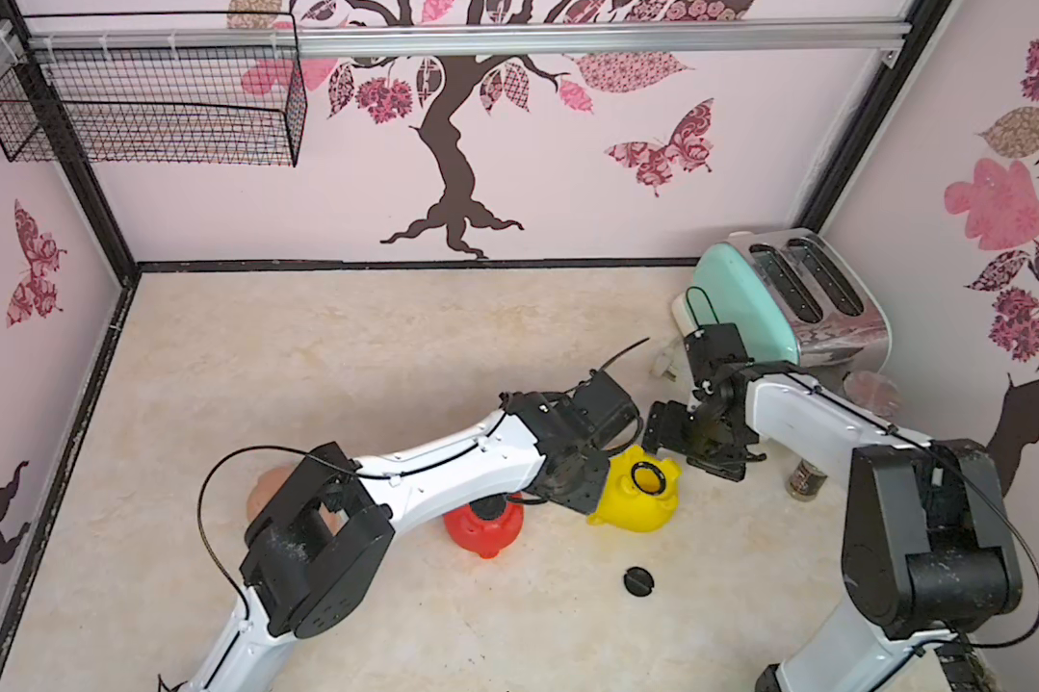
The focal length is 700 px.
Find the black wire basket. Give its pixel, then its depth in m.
(84, 90), 0.967 m
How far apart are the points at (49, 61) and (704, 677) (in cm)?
113.3
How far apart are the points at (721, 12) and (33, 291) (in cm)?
103.7
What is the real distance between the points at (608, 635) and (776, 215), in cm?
79.6
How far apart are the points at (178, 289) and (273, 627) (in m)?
0.816
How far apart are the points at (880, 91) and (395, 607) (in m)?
0.979
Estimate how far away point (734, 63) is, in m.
1.005
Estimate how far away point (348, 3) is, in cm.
92.6
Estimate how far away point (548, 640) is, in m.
0.844
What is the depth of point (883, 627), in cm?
49.4
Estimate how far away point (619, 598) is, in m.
0.869
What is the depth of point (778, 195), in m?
1.216
